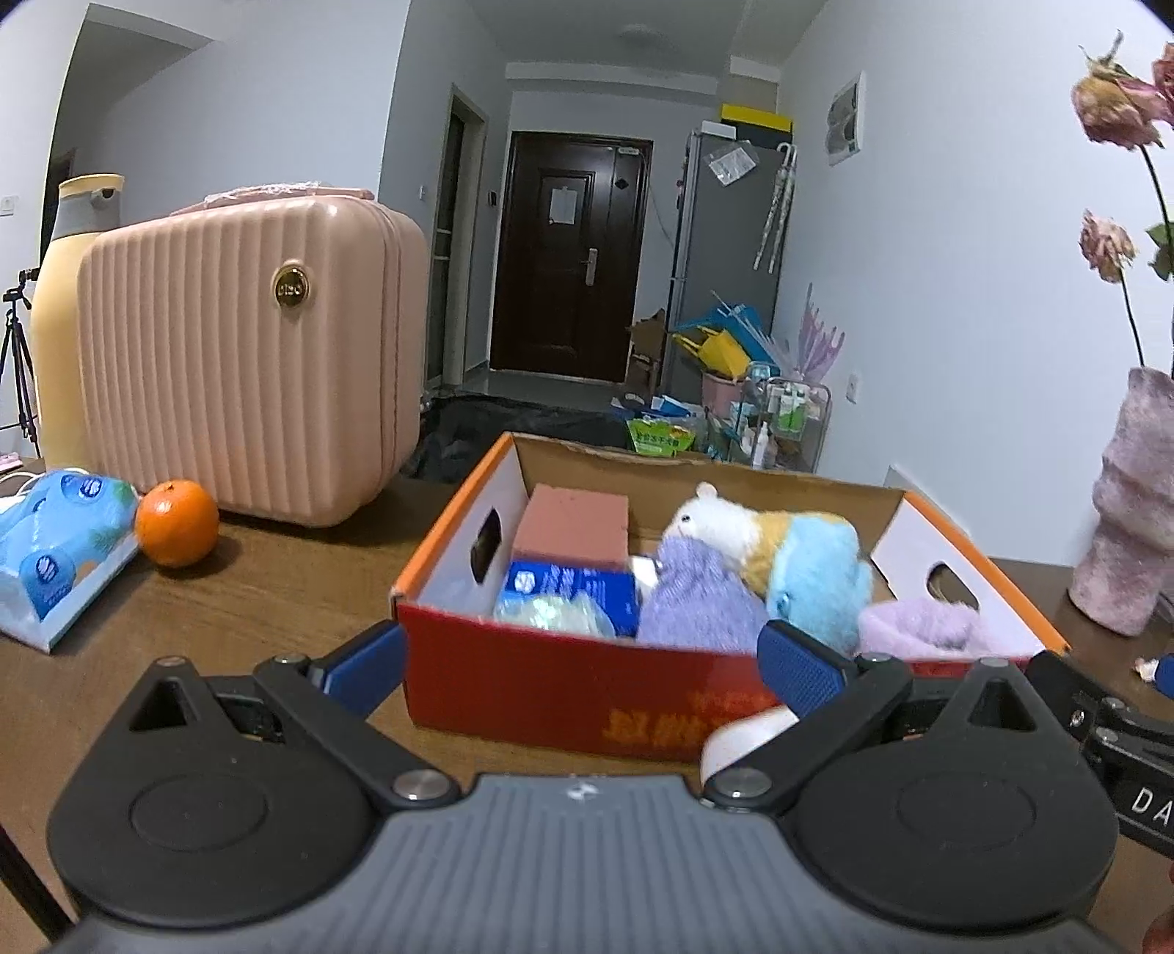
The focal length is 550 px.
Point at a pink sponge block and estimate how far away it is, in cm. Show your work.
Position in the image: (569, 528)
Edge pixels: (521, 520), (628, 534)
Size in pixels = sqrt((628 - 521)^2 + (534 - 520)^2) = 108 px
Actual size: about 7.0 cm
Depth = focal length * actual size / size in pixels = 550 * 7.0 / 108 = 35.6 cm
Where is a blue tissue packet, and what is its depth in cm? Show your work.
Position in the image: (527, 577)
Edge pixels: (508, 572), (638, 607)
Size in pixels = sqrt((638 - 508)^2 + (607 - 572)^2) = 135 px
Actual size: about 7.7 cm
Depth = focal length * actual size / size in pixels = 550 * 7.7 / 135 = 31.4 cm
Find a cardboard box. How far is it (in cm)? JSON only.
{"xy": [478, 677], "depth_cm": 20.6}
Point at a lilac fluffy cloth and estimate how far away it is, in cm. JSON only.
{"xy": [923, 627], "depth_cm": 25.3}
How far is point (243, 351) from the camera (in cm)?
30.6
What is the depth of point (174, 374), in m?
0.313
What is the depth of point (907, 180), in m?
1.196
